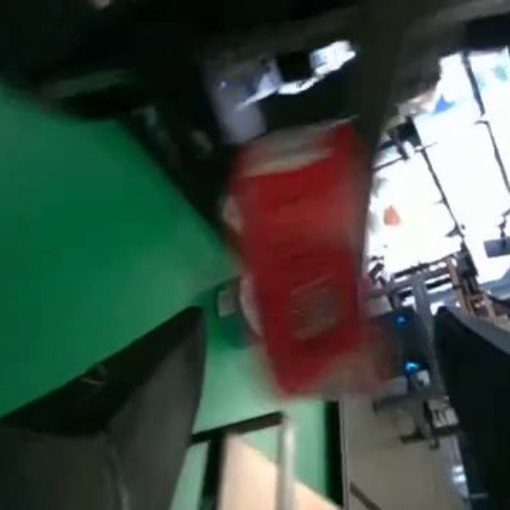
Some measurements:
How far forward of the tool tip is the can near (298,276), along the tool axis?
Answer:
Around 6mm to go.
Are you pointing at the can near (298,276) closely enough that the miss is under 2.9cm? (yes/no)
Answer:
Yes.
